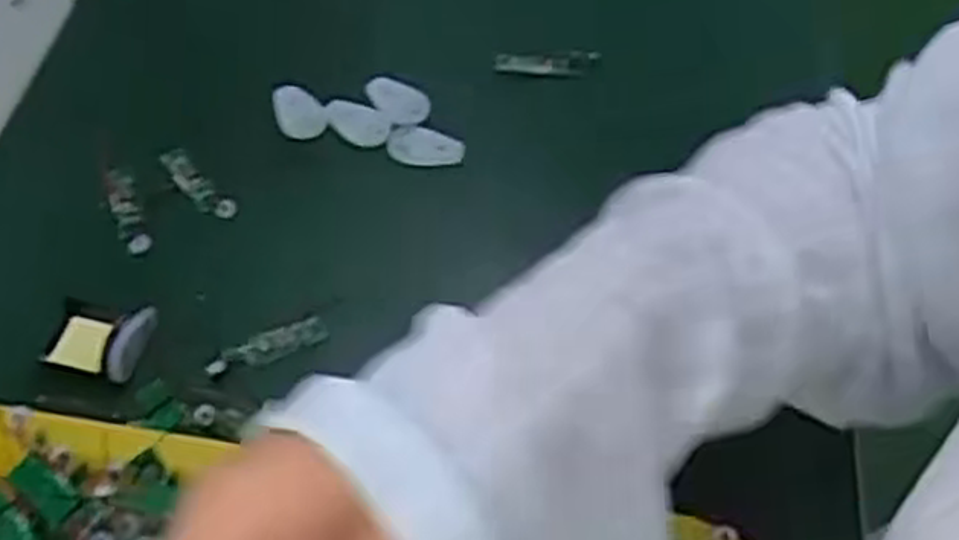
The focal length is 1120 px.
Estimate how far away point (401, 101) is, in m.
0.554
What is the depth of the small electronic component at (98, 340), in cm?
46.0
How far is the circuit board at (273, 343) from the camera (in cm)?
46.4
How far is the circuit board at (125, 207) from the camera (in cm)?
51.4
